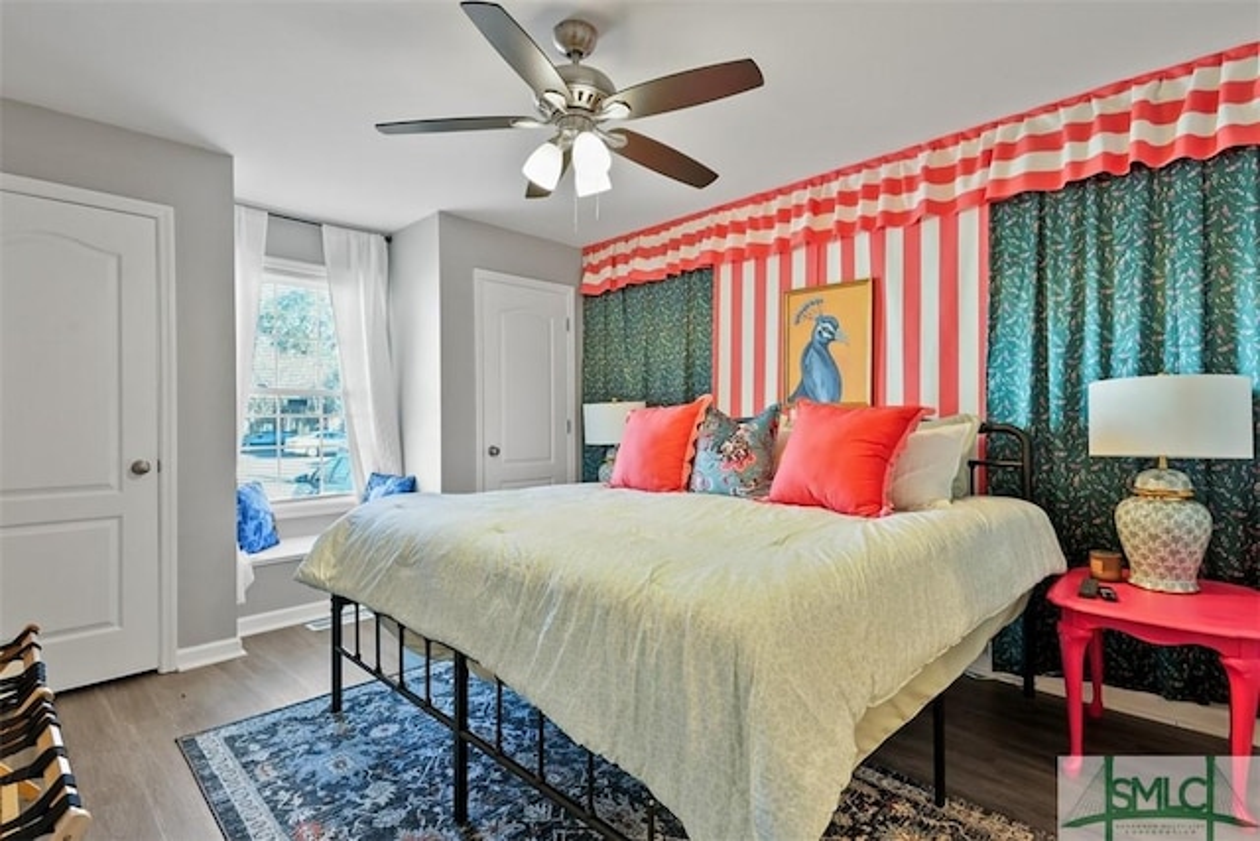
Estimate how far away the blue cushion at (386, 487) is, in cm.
387.1
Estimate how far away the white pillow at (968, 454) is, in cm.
255.1
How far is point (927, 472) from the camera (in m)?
2.30
